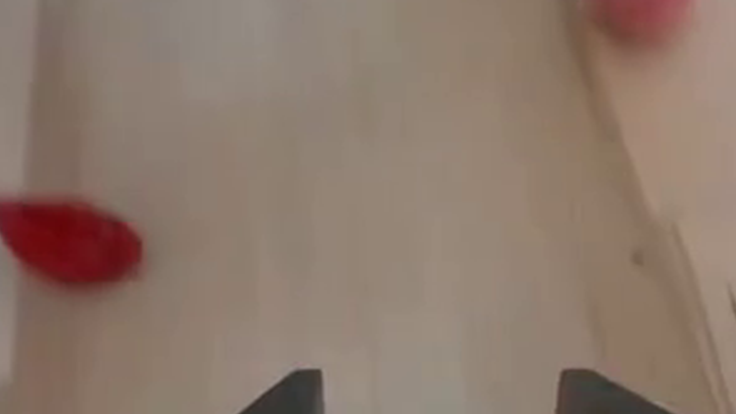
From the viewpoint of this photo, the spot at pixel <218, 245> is 178 mm away.
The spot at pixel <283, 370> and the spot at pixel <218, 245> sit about 33 mm from each other.
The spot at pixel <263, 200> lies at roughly 183 mm from the camera.
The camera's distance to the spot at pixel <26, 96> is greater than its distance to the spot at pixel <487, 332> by 41 mm.
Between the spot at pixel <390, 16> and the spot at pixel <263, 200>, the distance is 61 mm.
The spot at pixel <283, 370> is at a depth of 162 mm.
